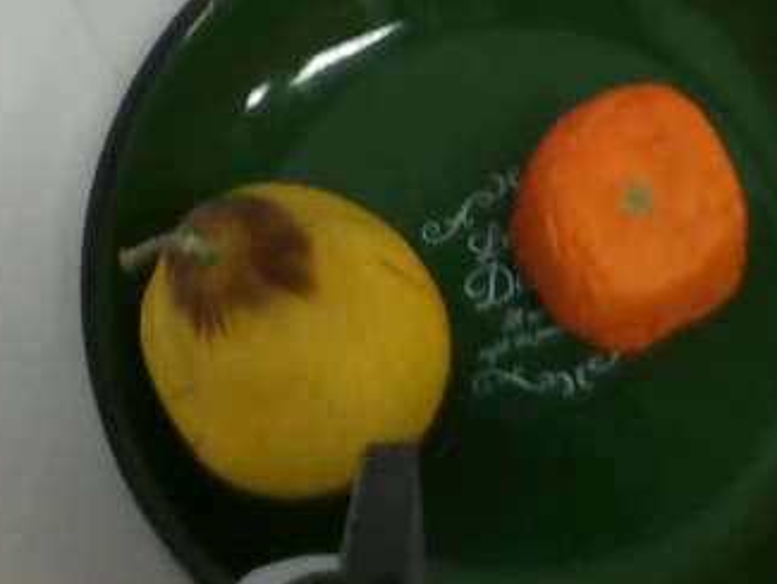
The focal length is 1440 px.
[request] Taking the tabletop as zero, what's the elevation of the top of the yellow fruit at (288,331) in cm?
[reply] It reaches 8.9 centimetres.
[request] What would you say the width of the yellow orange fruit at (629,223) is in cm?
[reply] I'd estimate 6.0 centimetres.
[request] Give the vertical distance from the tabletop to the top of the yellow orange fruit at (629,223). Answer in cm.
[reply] It reaches 5.0 centimetres.
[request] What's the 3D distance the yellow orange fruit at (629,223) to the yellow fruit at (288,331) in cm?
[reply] The distance is about 9.1 centimetres.
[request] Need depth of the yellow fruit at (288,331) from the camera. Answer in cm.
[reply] Somewhere near 31.6 centimetres.
